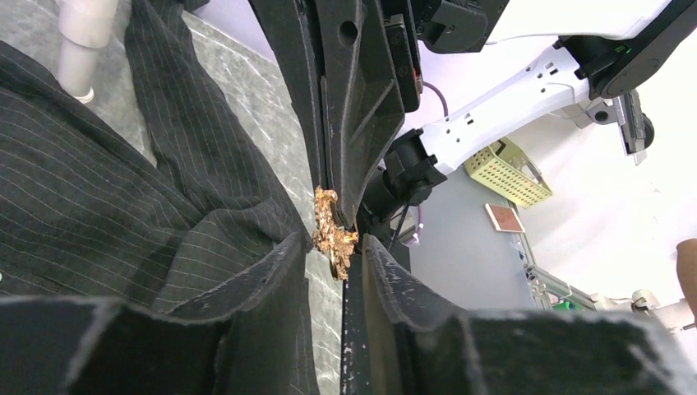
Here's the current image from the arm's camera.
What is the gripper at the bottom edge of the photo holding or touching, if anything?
A small, shiny gold-coloured ornament.
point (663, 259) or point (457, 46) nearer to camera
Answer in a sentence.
Measured from the camera, the closer of point (663, 259) and point (457, 46) is point (457, 46).
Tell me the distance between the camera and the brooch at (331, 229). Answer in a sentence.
The distance between the lens and the brooch at (331, 229) is 13.8cm.
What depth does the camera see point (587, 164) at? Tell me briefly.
The camera's distance to point (587, 164) comes out to 116.1cm.
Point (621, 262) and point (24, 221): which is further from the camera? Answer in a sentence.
Between point (24, 221) and point (621, 262), the one that lies farther from the camera is point (621, 262).
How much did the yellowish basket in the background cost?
The photo can't tell.
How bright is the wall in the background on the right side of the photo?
It is very bright, looking almost pure white.
